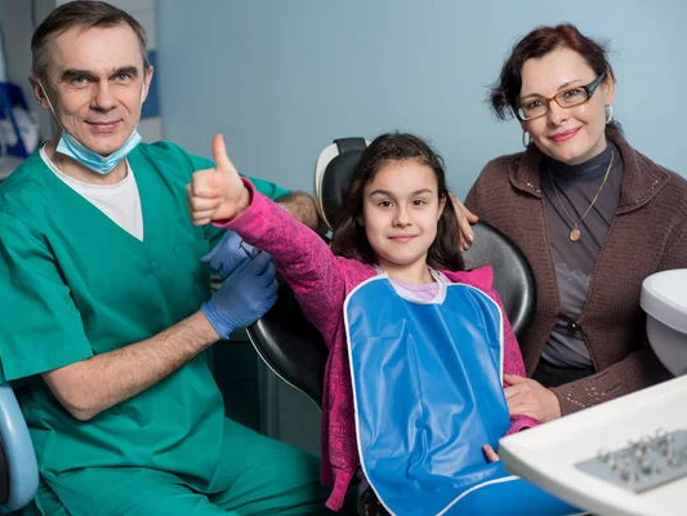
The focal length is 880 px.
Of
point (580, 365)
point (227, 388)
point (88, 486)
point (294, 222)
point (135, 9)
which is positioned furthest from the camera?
point (135, 9)

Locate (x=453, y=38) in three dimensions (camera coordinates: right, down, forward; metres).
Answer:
(0.30, -0.59, 2.39)

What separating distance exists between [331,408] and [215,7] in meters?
1.81

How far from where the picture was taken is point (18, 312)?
1460 millimetres

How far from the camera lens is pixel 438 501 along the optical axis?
51.1 inches

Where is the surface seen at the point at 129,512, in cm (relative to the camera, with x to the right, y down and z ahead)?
(-36, 43, 148)

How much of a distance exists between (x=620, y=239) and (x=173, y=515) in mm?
992

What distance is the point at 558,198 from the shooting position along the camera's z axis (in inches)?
72.1

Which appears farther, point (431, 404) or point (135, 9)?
point (135, 9)

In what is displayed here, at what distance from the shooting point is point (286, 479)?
172 cm

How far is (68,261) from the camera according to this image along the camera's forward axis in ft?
5.01

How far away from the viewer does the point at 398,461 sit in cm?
138

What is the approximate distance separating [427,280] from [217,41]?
159 cm

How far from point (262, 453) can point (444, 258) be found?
530 mm

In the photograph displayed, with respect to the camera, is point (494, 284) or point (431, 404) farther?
point (494, 284)

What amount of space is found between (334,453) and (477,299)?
1.22 ft

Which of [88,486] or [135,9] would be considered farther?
[135,9]

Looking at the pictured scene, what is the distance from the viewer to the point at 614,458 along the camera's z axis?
3.19 ft

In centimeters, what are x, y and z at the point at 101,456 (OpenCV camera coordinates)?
(-43, 35, 157)

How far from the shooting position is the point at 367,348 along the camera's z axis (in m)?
1.44

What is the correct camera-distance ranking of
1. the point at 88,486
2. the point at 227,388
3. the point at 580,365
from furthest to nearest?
the point at 227,388
the point at 580,365
the point at 88,486

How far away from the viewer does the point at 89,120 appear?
1.55m

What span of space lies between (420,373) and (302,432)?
0.90 m
